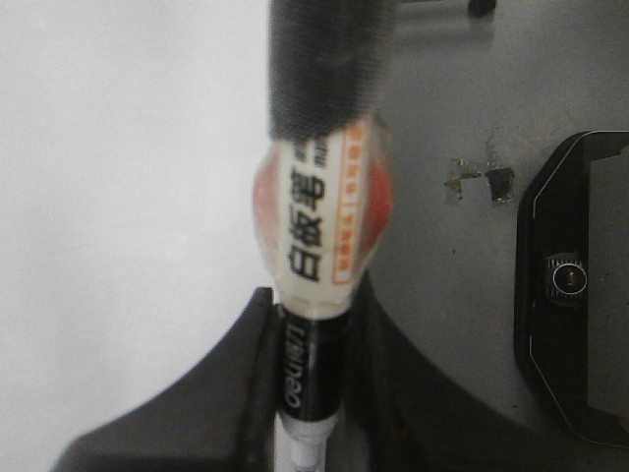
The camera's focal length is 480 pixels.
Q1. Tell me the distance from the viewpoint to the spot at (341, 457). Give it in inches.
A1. 3.5 in

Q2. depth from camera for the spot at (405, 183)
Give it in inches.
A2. 41.7 in

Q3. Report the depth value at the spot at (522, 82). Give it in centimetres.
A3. 102.0 cm

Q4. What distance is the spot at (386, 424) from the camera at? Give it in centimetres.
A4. 6.9 cm

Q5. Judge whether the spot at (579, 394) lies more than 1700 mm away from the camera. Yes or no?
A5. no

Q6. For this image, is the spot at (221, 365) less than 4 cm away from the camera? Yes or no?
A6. no

